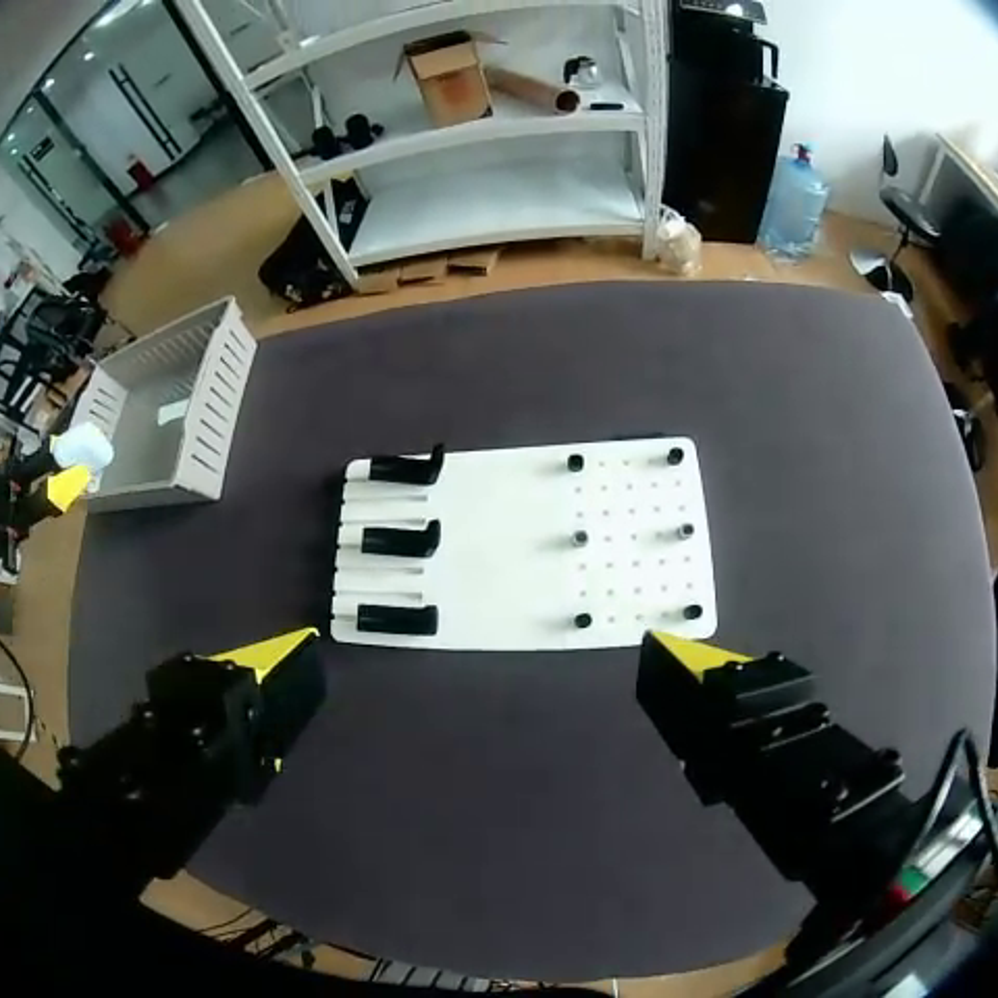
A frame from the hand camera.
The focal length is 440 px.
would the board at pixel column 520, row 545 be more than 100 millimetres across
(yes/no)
yes
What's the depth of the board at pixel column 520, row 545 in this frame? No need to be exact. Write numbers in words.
three hundred twenty-seven millimetres
